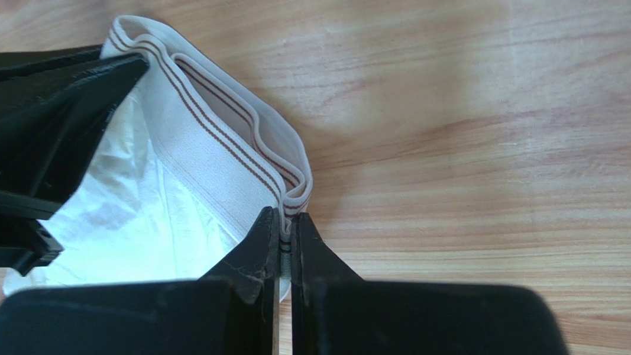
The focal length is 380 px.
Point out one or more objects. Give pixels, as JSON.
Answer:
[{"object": "striped band", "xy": [210, 131]}]

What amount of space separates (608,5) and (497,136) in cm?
5.2

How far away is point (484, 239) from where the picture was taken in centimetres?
17.2

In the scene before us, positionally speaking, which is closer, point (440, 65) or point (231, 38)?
point (440, 65)

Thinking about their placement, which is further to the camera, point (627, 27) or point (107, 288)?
point (627, 27)

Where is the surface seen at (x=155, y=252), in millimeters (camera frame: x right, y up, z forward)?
(-99, -47, 230)

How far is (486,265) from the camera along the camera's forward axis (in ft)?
0.579

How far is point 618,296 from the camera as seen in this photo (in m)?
0.164

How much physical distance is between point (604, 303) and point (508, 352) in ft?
0.578

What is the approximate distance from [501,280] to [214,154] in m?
0.141

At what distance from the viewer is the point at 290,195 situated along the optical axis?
145mm

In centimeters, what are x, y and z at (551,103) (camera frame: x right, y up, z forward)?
(8.5, 2.7, 14.2)

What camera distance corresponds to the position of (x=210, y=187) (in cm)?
16.8

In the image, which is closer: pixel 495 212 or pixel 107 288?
pixel 107 288

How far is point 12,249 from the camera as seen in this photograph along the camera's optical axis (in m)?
0.142

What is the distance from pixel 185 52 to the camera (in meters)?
0.175

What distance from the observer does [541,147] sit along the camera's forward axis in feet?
0.488

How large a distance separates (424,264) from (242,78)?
12.3 centimetres
